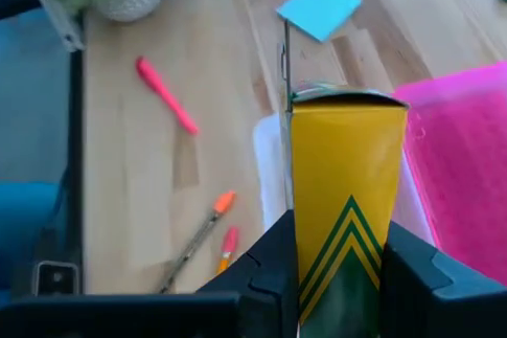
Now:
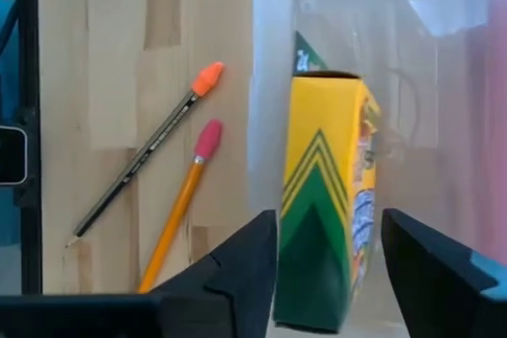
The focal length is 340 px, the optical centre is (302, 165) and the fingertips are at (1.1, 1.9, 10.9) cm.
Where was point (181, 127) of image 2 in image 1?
[207, 237]
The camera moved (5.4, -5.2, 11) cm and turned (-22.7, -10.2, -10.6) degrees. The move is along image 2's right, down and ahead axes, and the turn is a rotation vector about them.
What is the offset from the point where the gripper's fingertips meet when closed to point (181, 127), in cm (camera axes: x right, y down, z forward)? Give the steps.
Match in image 1: (207, 237)
Lens distortion: small
Without the rotation = (207, 237) rotated by (22.7, 10.2, 10.6) degrees = (271, 88)
Parallax in x = 271 - 181 = 90 px
Pixels from centre = 271 - 302 = -31 px
Depth = (focal length * move right - pixels from centre * move ahead) / parallax = (340 * 5.4 - (-31) * 11) / 90 = (1836 - (-341)) / 90 = 2177 / 90 = 24.2 cm
Right of the camera = (x - centre x) * depth / focal length = (181 - 302) * 24.2 / 340 = -8.6 cm
Down from the camera = (y - centre y) * depth / focal length = (127 - 165) * 24.2 / 340 = -2.7 cm
From the fingertips = (right, down, depth) - fingertips = (-8.6, -2.7, 24.2) - (1.1, 1.9, 10.9) = (-9.7, -4.6, 13.3) cm
Between the fingers? no
